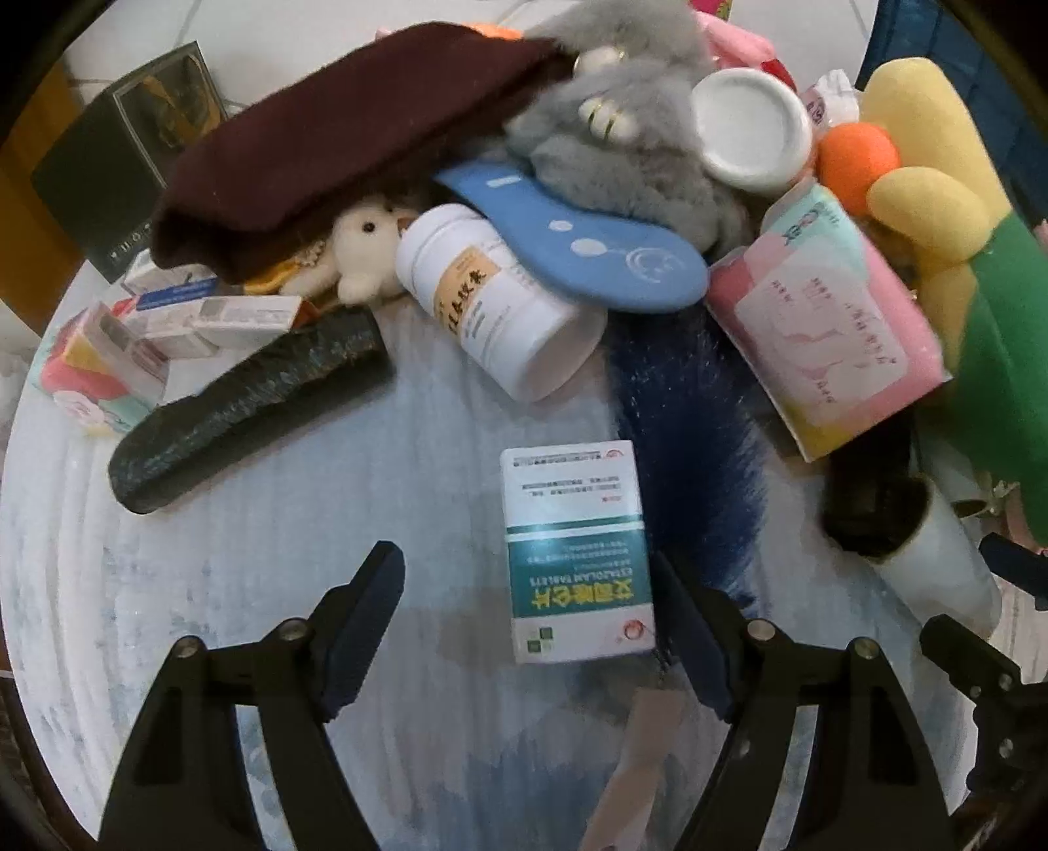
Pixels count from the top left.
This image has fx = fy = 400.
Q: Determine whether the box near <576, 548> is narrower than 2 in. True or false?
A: true
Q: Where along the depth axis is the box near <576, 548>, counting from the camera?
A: 3.9 in
